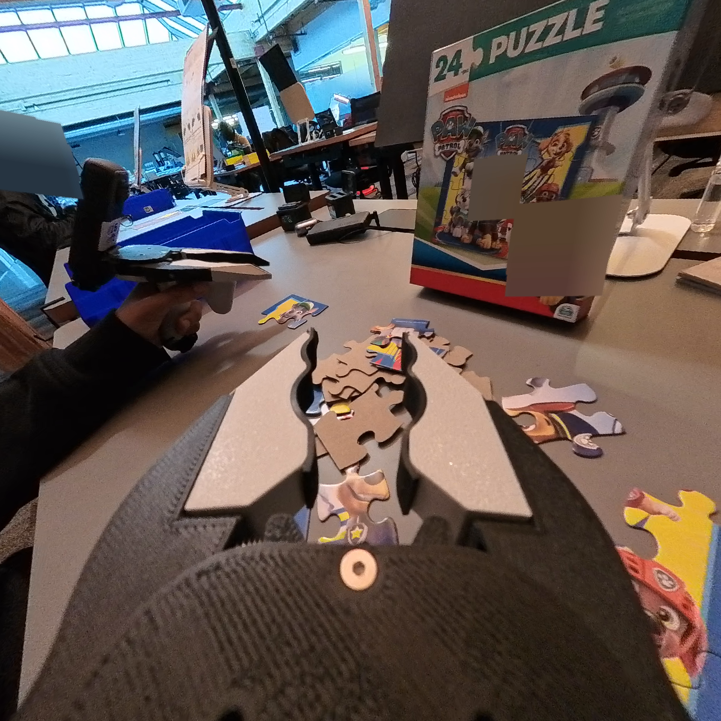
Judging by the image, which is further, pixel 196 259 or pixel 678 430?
pixel 196 259

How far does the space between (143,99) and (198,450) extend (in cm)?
727.1

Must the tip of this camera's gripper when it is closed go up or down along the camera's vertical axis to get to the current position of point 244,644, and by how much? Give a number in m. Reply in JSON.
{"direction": "down", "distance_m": 0.054}

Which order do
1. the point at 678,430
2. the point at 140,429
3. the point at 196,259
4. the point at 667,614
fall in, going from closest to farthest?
the point at 667,614 → the point at 678,430 → the point at 140,429 → the point at 196,259

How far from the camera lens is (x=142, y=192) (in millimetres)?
1926

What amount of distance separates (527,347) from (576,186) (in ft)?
0.412

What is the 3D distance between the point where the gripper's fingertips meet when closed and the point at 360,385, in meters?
0.116

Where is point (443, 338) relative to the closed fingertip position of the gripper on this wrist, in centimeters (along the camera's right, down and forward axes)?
(8.2, -0.8, 14.6)

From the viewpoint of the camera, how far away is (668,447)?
174mm

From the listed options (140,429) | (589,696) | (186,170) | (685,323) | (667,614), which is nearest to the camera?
(589,696)

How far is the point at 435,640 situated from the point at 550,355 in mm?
256

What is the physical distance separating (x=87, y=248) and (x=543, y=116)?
41.9 centimetres

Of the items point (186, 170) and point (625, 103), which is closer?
point (625, 103)

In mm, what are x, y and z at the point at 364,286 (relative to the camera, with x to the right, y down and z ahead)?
(6, -105, 427)

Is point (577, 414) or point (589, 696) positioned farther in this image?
point (577, 414)

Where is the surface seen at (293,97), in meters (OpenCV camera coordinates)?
(-0.519, -2.047, 2.357)

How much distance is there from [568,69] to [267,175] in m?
1.657

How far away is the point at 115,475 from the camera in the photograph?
10.25 inches

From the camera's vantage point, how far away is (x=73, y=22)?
416.2 cm

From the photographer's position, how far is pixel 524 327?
282 mm

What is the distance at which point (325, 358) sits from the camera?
318mm

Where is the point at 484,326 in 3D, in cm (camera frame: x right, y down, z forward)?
(12.2, -3.3, 29.8)

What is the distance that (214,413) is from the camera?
0.086 meters

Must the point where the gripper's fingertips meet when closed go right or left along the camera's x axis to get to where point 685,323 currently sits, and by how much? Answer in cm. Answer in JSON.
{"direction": "right", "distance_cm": 25.9}

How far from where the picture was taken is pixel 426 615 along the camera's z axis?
4.5 centimetres

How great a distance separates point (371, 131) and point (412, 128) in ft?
7.775

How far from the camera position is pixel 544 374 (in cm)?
23.5
